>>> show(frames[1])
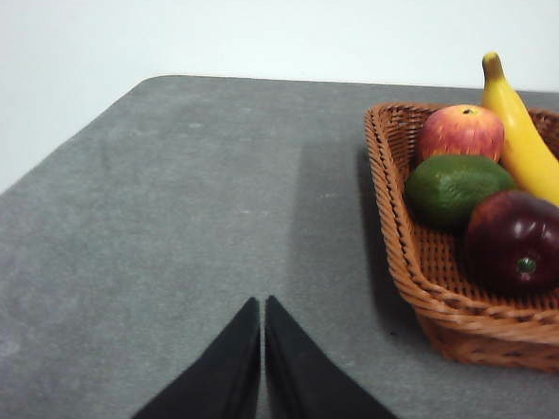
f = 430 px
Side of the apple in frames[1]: right.
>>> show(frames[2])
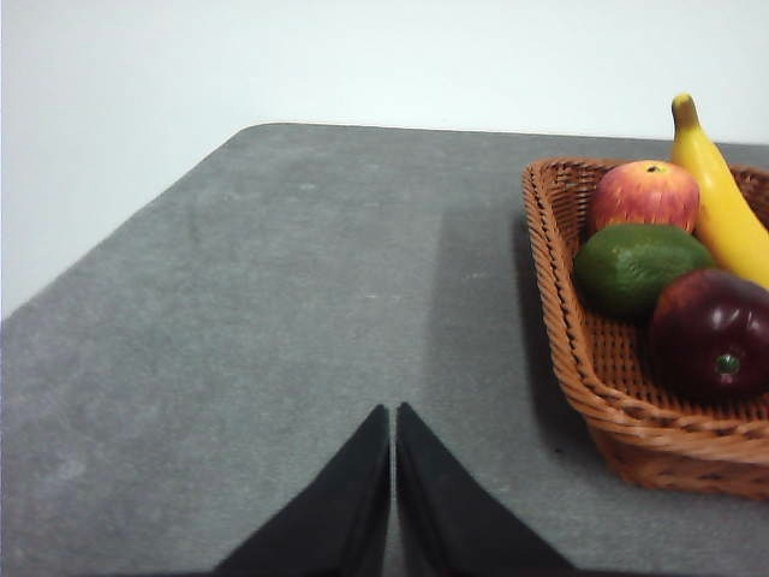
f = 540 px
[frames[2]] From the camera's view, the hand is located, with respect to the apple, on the left.
